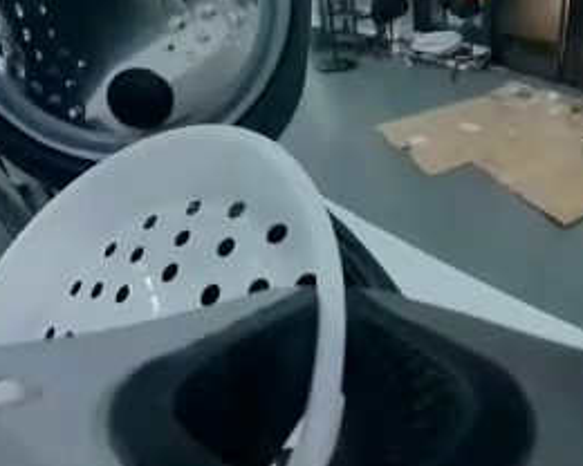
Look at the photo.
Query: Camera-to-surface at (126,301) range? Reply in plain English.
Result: About 168 millimetres from the camera.
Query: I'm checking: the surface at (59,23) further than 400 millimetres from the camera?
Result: no
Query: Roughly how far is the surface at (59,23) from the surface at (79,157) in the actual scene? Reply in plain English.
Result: My estimate is 100 millimetres.
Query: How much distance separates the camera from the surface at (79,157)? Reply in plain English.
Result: That's 238 millimetres.
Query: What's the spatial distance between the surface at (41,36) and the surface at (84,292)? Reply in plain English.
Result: It's about 168 millimetres.
